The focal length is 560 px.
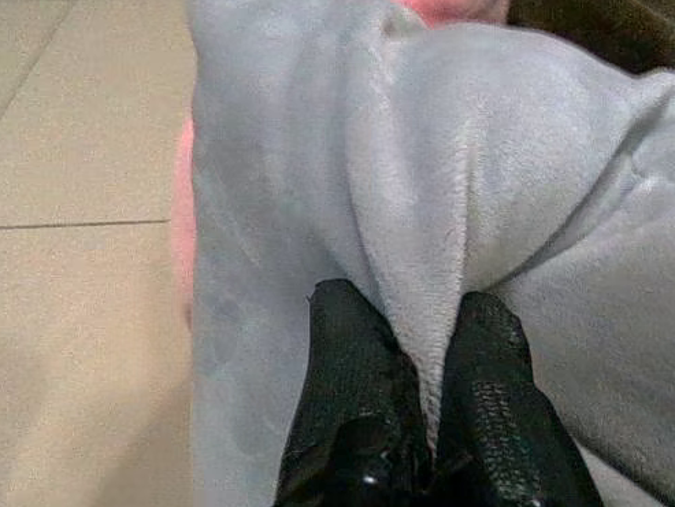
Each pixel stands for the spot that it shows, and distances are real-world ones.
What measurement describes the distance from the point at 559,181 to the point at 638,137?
2.9cm

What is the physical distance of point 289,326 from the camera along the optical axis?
0.125 metres

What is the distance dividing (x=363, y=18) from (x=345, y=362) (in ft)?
0.251

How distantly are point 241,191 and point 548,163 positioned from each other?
69 mm

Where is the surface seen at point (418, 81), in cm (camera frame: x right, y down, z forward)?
(1.4, -2.9, 9.4)

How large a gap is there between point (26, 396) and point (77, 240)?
0.659ft

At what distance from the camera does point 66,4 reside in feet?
3.416

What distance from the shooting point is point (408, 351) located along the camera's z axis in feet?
0.240

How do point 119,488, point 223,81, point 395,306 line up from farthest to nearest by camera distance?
point 119,488 → point 223,81 → point 395,306

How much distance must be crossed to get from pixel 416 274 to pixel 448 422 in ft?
0.071

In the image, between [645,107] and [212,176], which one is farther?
[212,176]

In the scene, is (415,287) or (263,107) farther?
(263,107)

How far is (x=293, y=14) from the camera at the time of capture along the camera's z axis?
134 mm

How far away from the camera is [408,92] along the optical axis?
9.3 cm

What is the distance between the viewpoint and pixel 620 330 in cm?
8.7

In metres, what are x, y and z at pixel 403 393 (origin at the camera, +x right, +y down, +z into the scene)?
(0.008, 0.017, 0.066)

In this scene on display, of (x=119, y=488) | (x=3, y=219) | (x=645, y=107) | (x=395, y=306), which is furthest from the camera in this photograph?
(x=3, y=219)

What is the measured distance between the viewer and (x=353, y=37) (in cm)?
10.8

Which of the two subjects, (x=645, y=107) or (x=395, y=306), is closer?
(x=395, y=306)

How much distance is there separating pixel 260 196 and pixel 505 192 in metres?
0.056

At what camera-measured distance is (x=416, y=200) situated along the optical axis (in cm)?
8.2

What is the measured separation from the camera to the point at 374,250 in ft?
0.268

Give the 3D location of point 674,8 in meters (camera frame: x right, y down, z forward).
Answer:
(0.113, -0.082, 0.181)
